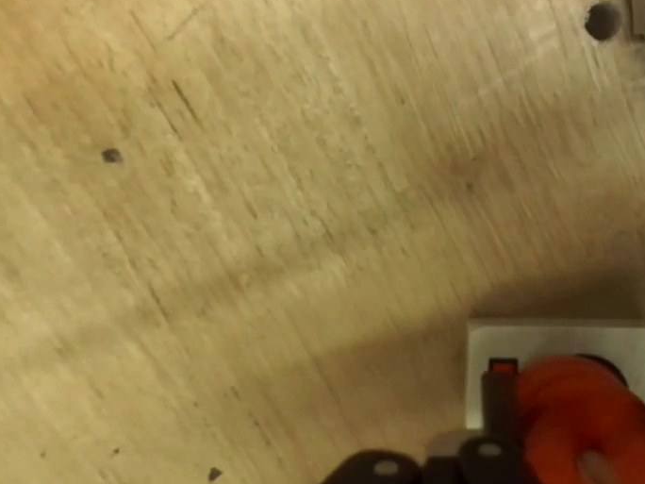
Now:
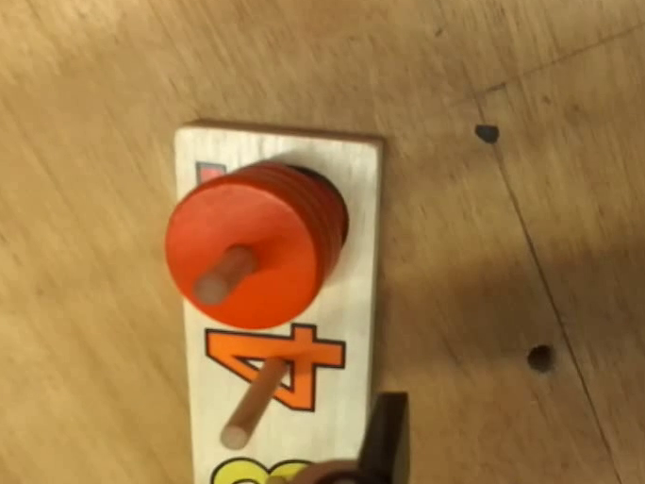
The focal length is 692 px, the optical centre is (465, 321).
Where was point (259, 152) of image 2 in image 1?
[546, 343]
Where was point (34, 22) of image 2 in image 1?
[325, 239]
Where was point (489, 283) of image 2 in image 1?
out of view
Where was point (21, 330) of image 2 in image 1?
out of view
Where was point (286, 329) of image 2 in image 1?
out of view
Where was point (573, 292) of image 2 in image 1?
out of view
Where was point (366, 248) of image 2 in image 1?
hidden
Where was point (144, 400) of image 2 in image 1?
out of view
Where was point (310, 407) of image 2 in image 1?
out of view
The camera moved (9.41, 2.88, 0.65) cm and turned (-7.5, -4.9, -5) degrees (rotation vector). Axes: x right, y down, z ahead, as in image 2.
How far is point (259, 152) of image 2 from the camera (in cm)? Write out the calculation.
Match in image 1: (546, 343)
Lens distortion: small
Without the rotation = (546, 343) rotated by (7.5, 4.9, 5) degrees = (609, 262)
Disparity in x = 609 - 259 = 350 px
Pixels from centre = 609 - 465 = 144 px
Depth = (focal length * move right - pixels from centre * move ahead) / disparity = (692 * 9.41 - 144 * 0.65) / 350 = (6511.72 - 93.6) / 350 = 6418.12 / 350 = 18.3 cm
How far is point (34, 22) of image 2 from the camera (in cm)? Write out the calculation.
Match in image 1: (325, 239)
Lens distortion: small
Without the rotation = (325, 239) rotated by (7.5, 4.9, 5) degrees = (395, 137)
Disparity in x = 395 - 34 = 361 px
Pixels from centre = 395 - 465 = -70 px
Depth = (focal length * move right - pixels from centre * move ahead) / disparity = (692 * 9.41 - (-70) * 0.65) / 361 = (6511.72 - (-45.5)) / 361 = 6557.22 / 361 = 18.2 cm
